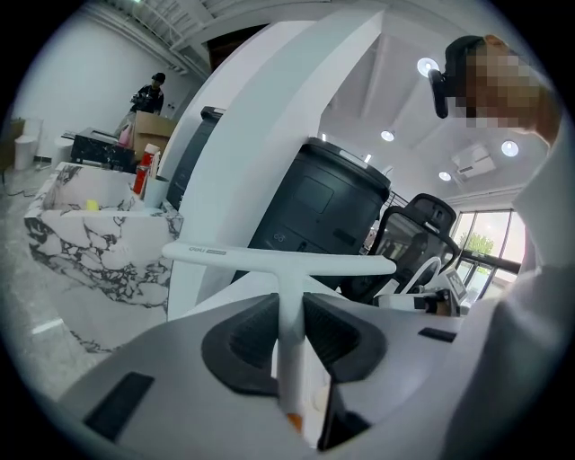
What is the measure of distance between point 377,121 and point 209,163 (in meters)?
6.631

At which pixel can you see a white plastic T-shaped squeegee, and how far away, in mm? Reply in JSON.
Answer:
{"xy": [278, 261], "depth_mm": 114}

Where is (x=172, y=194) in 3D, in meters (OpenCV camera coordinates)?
(-0.780, -0.231, 0.745)

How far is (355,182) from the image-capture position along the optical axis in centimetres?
55.3

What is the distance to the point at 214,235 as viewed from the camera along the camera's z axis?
0.366 m

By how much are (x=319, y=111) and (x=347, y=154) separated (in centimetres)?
22.1

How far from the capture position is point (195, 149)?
0.696 m

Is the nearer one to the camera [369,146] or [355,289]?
[355,289]

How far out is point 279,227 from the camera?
2.052ft

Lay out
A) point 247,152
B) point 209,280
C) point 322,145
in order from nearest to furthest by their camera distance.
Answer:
point 247,152 < point 209,280 < point 322,145

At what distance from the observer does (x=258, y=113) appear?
0.315m

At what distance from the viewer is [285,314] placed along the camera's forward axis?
100 mm

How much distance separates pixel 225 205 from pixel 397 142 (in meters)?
6.774

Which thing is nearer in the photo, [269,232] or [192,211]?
[192,211]

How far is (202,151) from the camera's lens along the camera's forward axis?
37.0cm

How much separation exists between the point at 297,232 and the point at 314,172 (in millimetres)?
280

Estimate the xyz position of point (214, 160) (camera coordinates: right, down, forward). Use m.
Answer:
(-0.223, -0.207, 0.357)

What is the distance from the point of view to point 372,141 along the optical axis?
436.9 centimetres
